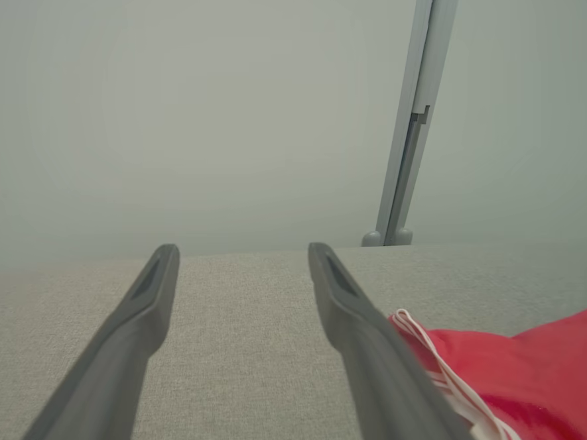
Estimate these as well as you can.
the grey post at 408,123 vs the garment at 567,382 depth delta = 47.8 cm
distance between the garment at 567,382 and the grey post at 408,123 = 56.0 cm
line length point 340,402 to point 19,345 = 26.6 cm
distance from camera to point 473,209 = 78.6 cm
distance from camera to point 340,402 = 21.8 cm
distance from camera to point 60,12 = 45.8 cm
